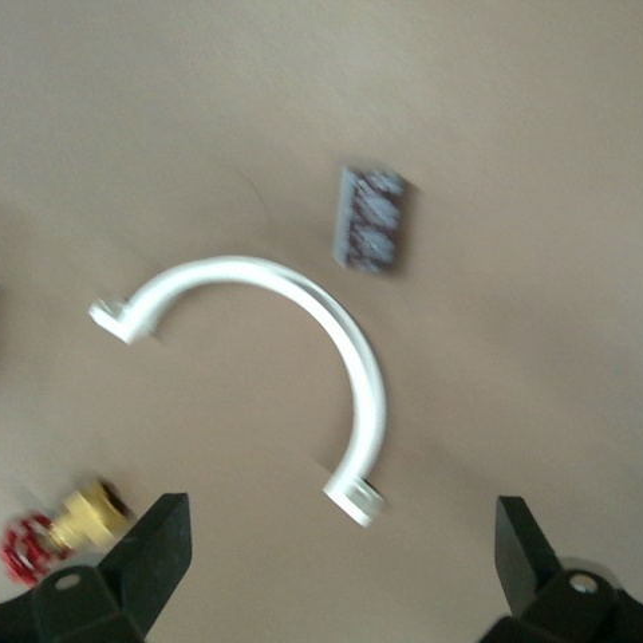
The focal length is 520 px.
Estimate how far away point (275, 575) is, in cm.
34.7
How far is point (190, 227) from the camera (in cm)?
29.9
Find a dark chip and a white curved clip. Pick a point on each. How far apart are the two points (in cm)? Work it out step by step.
Dark chip: at (374, 219), depth ≈ 24.8 cm
White curved clip: at (332, 318), depth ≈ 26.9 cm
Difference in the image plane ≈ 5.2 cm
Depth difference = 26.9 − 24.8 = 2.1 cm
Total distance = √(difference in the image plane² + depth difference²) = √(5.2² + 2.1²) = 5.6 cm
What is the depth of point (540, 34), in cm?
23.7
